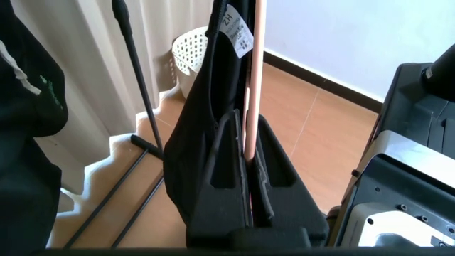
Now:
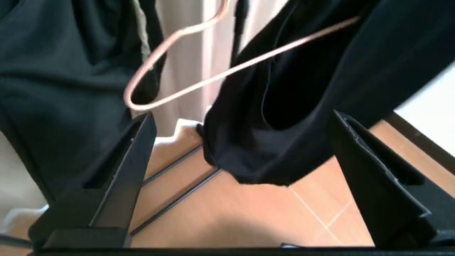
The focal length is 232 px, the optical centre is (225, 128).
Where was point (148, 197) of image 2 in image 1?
[102, 226]
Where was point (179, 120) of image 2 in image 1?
[111, 138]
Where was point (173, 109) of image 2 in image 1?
[98, 130]
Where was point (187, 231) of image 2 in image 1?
[154, 241]
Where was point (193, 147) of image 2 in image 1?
[134, 159]
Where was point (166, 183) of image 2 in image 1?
[117, 205]
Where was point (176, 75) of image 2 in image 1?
[87, 94]
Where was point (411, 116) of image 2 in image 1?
[317, 68]
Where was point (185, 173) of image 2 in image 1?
[134, 187]
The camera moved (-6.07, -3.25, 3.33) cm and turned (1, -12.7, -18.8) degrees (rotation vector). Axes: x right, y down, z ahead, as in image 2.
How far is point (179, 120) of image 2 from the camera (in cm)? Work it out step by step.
Match in image 1: (111, 138)
Lens distortion: small
With the camera's turn undone = (111, 138) rotated by (-1, 12.7, 18.8) degrees = (171, 115)
Disparity in x = 171 − 179 = -8 px, too small to triangulate
Estimated depth ≈ 130.0 cm
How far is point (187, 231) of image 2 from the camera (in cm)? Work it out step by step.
Match in image 1: (154, 241)
Lens distortion: small
With the camera's turn undone = (154, 241) rotated by (-1, 12.7, 18.8) degrees = (175, 220)
Disparity in x = 175 − 187 = -12 px
Pixels from centre = 175 − 225 = -50 px
Depth = (focal length × move right − pixels from centre × move ahead) ÷ disparity = (232 × (-6.07) − (-50) × 3.33) ÷ (-12) = (-1408.24 − (-166.5)) ÷ (-12) = -1241.74 ÷ (-12) = 103.5 cm
